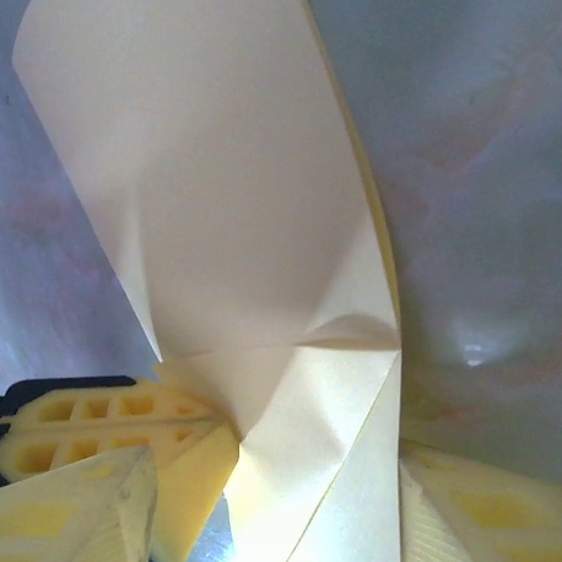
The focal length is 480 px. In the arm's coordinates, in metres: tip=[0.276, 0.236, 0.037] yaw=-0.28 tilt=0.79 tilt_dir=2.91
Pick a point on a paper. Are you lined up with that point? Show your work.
Paper: pixel (187, 104)
Where the gripper would land, going straight down: (340, 404)
Gap right in the picture ≈ -0.044 m
Gap up in the picture ≈ 0.061 m
Picture right, in the arm's axes = (cos(yaw), sin(yaw)) = (cos(-0.28), sin(-0.28)) = (0.961, -0.276)
Picture up, in the arm's axes = (-sin(yaw), cos(yaw)) = (0.276, 0.961)
Move = gap right × picture right + gap up × picture up = -0.044 × (0.961, -0.276) + 0.061 × (0.276, 0.961) = (-0.025, 0.071) m
New position = tip + move = (0.276, 0.236) + (-0.025, 0.071) = (0.251, 0.307) m
Length of the move = √((-0.025)² + 0.071²) = 0.075 m
Lined up (within 0.02 m)? 0.075 ≥ 0.02, so no
